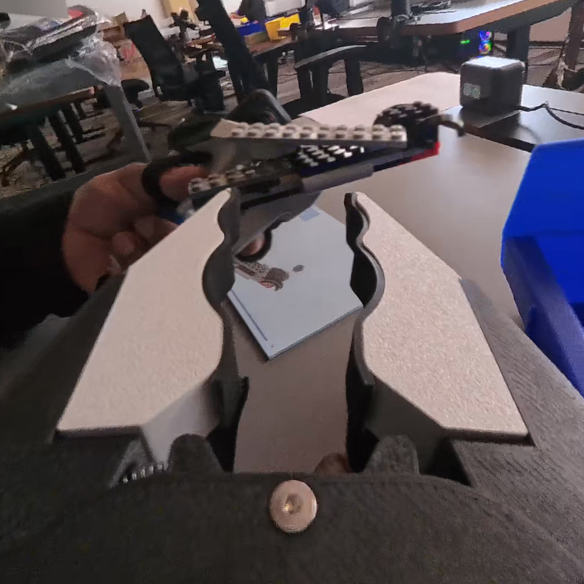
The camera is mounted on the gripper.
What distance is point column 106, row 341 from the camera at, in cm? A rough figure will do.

8

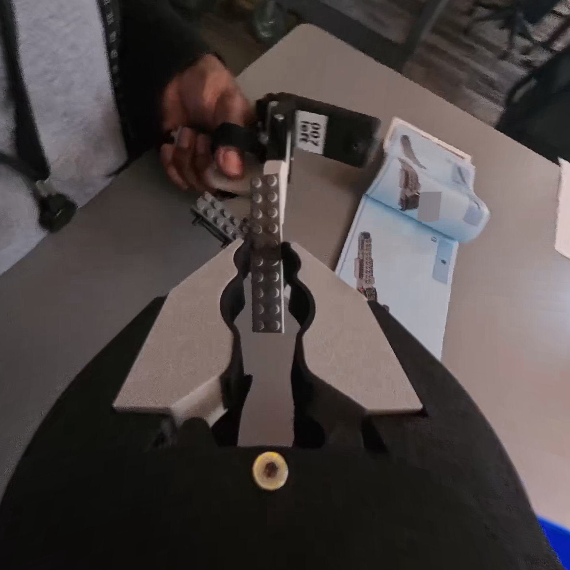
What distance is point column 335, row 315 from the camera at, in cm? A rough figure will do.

9

